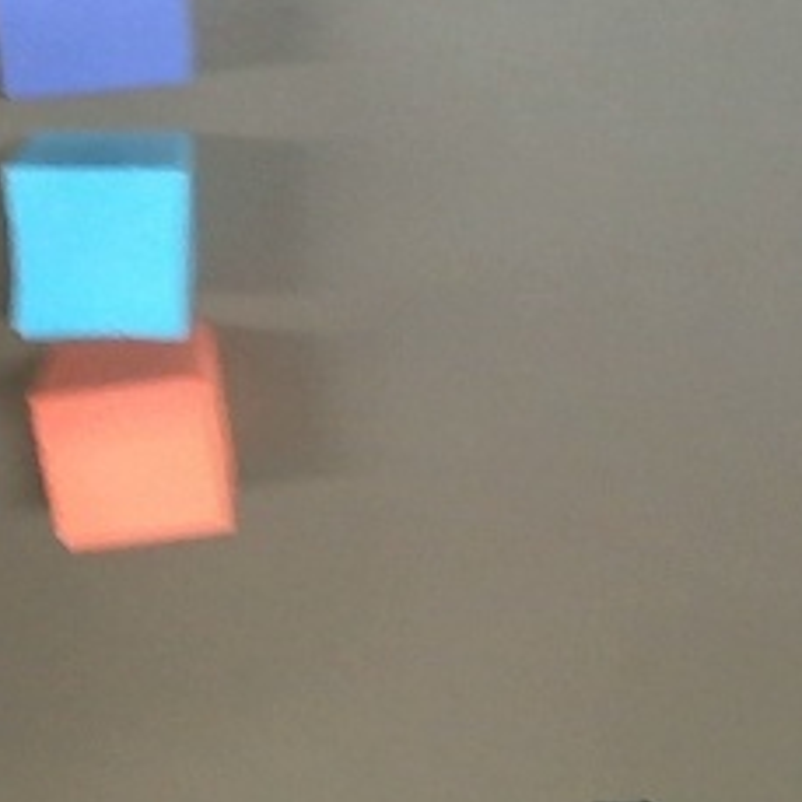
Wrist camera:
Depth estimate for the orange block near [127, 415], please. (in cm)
Somewhere near 48 cm.
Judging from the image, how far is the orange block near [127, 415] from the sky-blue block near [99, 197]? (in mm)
About 78 mm, straight-line.
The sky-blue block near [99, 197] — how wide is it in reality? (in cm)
roughly 6 cm
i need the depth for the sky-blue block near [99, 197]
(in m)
Depth: 0.47 m.
